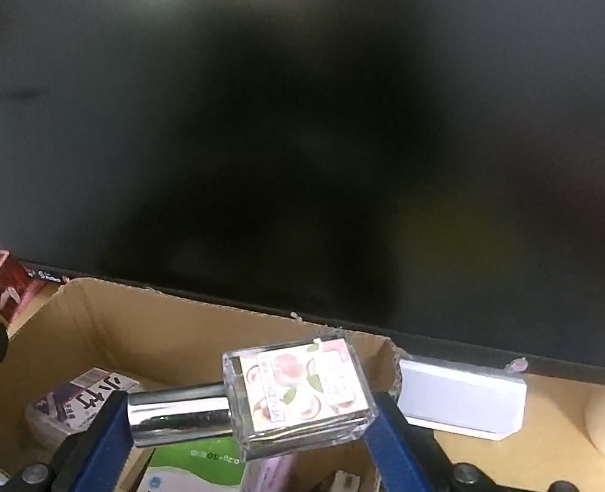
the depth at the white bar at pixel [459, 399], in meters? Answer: It's 0.259m away.
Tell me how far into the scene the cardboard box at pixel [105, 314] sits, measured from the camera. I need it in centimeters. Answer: 26.0cm or so.
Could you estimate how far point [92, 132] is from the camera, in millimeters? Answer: Looks like 193mm.
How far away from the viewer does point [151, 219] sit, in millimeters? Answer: Estimated at 221mm.
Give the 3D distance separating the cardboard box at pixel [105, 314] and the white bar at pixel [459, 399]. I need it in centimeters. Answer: Approximately 28.5cm.
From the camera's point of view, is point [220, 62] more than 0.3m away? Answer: nope
